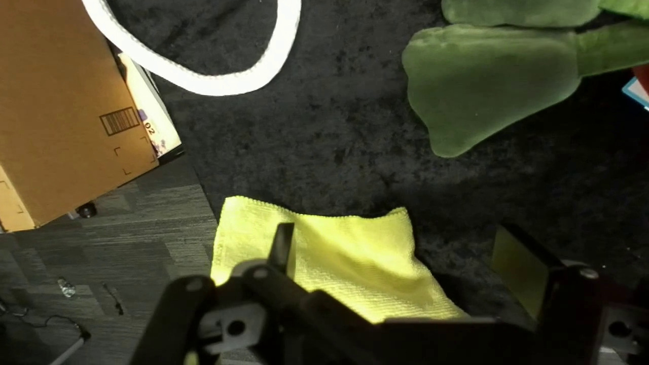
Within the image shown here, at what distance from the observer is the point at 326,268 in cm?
24.1

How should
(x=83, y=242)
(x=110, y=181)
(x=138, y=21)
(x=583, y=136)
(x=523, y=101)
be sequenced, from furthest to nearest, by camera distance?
(x=83, y=242) → (x=110, y=181) → (x=138, y=21) → (x=583, y=136) → (x=523, y=101)

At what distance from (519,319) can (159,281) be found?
1.935 m

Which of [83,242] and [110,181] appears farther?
[83,242]

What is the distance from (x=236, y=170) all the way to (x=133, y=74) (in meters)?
0.559

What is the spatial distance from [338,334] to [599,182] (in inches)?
7.97

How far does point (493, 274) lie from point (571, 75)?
148mm

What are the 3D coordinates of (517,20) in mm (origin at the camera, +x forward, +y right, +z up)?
(164, 84, 72)

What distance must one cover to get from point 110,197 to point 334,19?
1853 mm

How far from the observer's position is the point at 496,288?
0.258m

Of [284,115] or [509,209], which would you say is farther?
[284,115]

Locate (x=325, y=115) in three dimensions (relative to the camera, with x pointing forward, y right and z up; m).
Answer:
(0.250, 0.000, 0.047)

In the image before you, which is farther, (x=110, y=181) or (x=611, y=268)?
(x=110, y=181)

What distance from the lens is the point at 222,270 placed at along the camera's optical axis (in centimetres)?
23.2

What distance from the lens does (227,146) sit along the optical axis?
0.289 m

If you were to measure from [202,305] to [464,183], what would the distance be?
18.7cm

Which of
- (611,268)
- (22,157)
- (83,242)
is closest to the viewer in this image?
(611,268)

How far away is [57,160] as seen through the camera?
1.959ft

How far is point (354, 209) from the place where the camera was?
272 millimetres

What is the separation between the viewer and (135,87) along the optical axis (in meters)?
0.731

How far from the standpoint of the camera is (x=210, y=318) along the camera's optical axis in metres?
0.103

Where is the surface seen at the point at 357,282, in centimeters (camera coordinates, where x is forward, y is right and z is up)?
(23.7, 2.0, -6.2)

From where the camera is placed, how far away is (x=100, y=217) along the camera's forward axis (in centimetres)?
184.3
